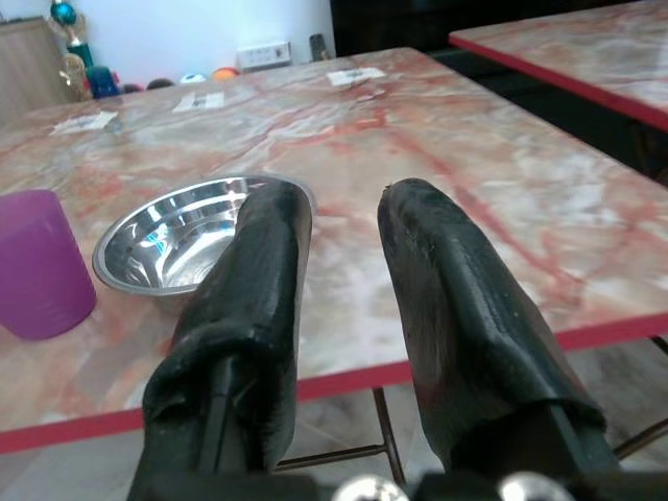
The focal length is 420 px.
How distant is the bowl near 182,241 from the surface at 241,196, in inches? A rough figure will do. ~2 in
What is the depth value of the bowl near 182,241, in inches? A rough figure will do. ~13 in
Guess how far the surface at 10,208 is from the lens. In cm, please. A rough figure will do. ~27 cm
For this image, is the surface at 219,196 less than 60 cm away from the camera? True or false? true
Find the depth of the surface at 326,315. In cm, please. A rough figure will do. ~26 cm
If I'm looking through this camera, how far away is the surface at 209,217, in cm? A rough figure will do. ~34 cm
